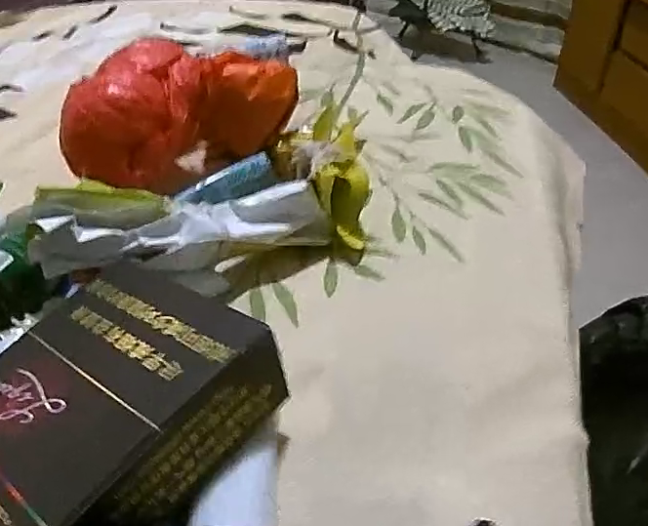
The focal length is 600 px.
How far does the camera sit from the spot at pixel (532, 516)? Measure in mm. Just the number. 126
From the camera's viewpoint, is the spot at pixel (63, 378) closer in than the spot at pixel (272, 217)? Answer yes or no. Yes.
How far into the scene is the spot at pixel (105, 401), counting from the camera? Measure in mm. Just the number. 111
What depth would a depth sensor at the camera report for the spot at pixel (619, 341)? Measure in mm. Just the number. 349
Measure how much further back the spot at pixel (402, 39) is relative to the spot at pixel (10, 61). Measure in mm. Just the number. 1965
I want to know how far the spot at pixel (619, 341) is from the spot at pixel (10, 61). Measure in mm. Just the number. 435
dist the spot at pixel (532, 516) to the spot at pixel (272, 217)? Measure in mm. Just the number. 113
